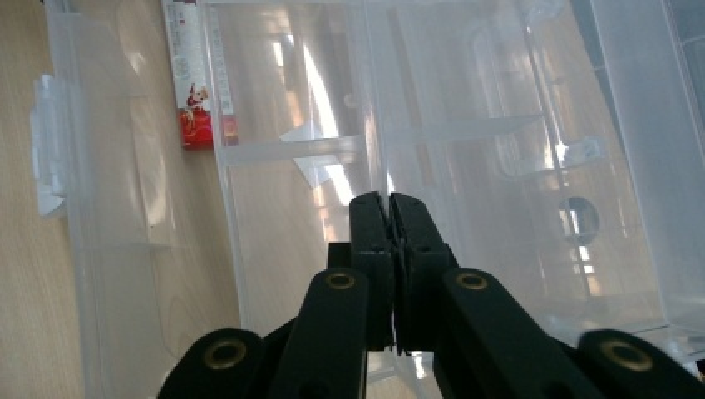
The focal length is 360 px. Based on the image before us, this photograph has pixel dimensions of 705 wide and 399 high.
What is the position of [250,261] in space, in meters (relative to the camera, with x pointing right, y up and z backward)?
(-0.079, -0.048, -0.282)

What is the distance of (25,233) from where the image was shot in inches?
9.87

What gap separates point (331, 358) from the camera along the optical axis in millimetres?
54

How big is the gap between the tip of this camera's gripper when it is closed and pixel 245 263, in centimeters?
19.7

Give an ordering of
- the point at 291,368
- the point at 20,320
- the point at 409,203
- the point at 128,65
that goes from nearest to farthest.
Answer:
the point at 291,368 < the point at 409,203 < the point at 20,320 < the point at 128,65

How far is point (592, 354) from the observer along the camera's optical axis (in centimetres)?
5.6

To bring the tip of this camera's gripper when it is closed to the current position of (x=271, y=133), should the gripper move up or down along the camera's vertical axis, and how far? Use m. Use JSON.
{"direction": "up", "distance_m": 0.063}

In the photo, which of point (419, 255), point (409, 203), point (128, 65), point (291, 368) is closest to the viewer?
point (291, 368)

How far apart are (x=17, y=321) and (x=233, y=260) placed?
0.144 meters

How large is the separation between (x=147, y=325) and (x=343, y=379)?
0.261 metres

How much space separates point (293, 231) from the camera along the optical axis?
11.50 inches

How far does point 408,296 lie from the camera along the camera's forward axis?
0.081 m

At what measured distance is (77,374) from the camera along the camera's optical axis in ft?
0.811

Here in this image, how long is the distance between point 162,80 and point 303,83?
112 mm

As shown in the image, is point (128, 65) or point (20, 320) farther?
point (128, 65)

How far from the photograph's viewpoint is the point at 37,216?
253mm

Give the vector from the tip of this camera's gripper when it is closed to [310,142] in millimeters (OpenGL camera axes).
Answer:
(-43, 57, -191)

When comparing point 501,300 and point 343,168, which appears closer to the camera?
point 501,300

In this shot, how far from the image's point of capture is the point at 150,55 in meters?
0.286

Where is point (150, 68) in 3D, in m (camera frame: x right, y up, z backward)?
(-0.159, 0.104, -0.284)

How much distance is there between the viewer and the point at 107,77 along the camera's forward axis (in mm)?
263

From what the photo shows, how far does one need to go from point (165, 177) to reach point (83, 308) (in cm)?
10.4

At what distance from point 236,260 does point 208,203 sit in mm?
49

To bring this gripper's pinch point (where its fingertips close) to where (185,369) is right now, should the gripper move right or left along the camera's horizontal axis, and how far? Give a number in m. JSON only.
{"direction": "left", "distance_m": 0.034}

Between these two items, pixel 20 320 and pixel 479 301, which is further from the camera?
pixel 20 320

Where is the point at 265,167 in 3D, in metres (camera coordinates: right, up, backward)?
(-0.070, 0.027, -0.294)

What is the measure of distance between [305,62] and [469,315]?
291mm
